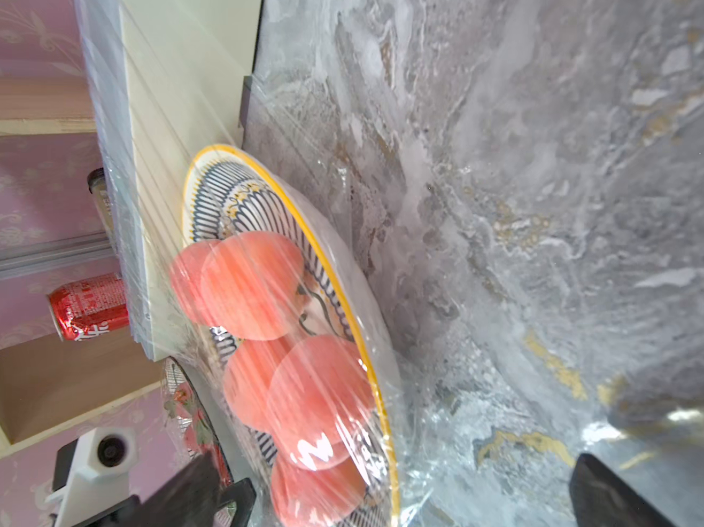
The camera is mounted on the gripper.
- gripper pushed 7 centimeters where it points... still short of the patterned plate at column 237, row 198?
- yes
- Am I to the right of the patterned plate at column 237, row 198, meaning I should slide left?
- yes
